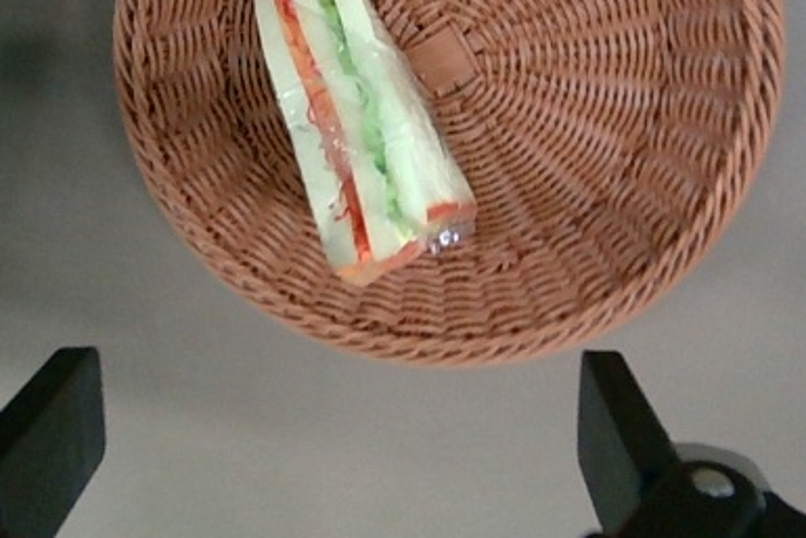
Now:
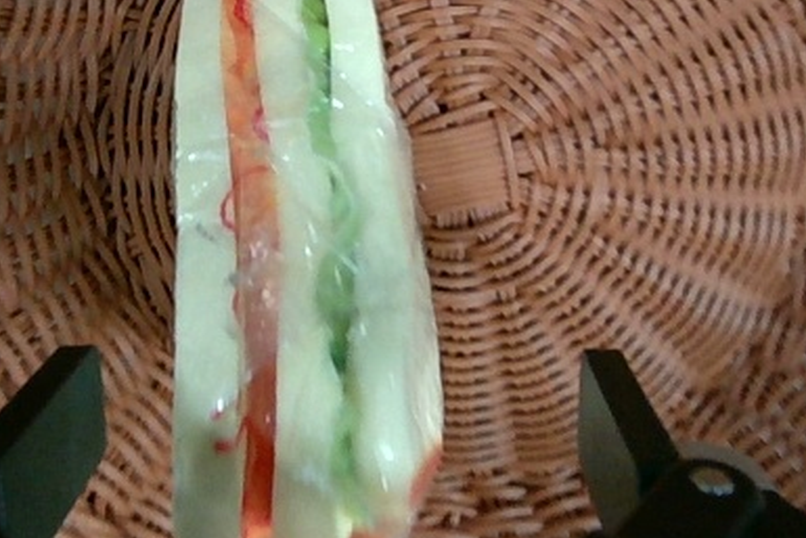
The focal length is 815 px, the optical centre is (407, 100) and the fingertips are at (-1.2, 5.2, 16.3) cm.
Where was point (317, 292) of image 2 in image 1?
[363, 140]
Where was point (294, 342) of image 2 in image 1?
[357, 165]
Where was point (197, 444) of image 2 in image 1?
[326, 219]
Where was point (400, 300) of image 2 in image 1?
[404, 132]
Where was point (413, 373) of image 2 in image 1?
[419, 165]
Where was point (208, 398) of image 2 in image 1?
[325, 199]
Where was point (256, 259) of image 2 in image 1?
[330, 133]
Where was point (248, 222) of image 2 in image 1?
[322, 118]
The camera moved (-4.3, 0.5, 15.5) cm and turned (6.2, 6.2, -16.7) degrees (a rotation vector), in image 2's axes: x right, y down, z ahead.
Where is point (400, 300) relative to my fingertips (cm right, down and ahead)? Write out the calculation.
Same point in image 1: (404, 132)
Lens distortion: small
Without the rotation = (404, 132) rotated by (-6.2, -6.2, 16.7) degrees = (294, 205)
Disparity in x = 294 − 400 = -106 px
Pixels from centre = 294 − 407 = -113 px
Depth = (focal length × move right − pixels from centre × move ahead) ÷ disparity = (815 × (-4.3) − (-113) × 15.5) ÷ (-106) = (-3504.5 − (-1751.5)) ÷ (-106) = -1753 ÷ (-106) = 16.5 cm
Right of the camera = (x − centre x) × depth ÷ focal length = (400 − 407) × 16.5 ÷ 815 = -0.1 cm
Down from the camera = (y − centre y) × depth ÷ focal length = (300 − 100) × 16.5 ÷ 815 = 4.0 cm
From the fingertips = (right, down, depth) − fingertips = (-0.1, 4.0, 16.5) − (-1.2, 5.2, 16.3) = (1.1, -1.2, 0.2) cm
Would the fingertips close on that exact spot? maybe
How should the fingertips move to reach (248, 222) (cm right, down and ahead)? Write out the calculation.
Same point in image 1: (322, 118)
Lens distortion: too large to triangulate
Estimated depth ≈ 16.7 cm
Right of the camera = (x − centre x) × depth ÷ focal length = (248 − 407) × 16.7 ÷ 815 = -3.3 cm
Down from the camera = (y − centre y) × depth ÷ focal length = (222 − 100) × 16.7 ÷ 815 = 2.5 cm
From the fingertips = (right, down, depth) − fingertips = (-3.3, 2.5, 16.7) − (-1.2, 5.2, 16.3) = (-2.1, -2.7, 0.4) cm
Would the fingertips close on that exact spot? no
